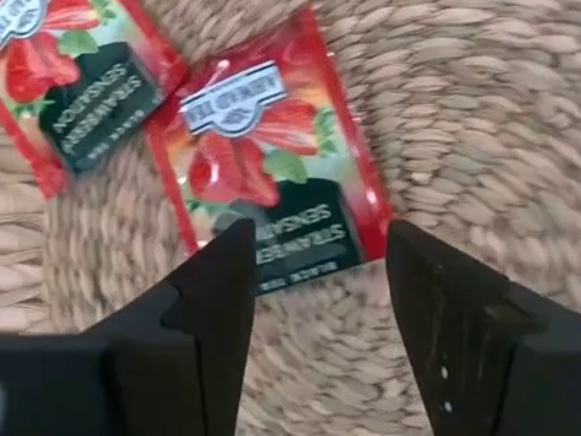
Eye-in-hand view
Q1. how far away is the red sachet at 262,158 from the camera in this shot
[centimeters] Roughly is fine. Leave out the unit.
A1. 14

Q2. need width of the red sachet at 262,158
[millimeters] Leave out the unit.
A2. 64

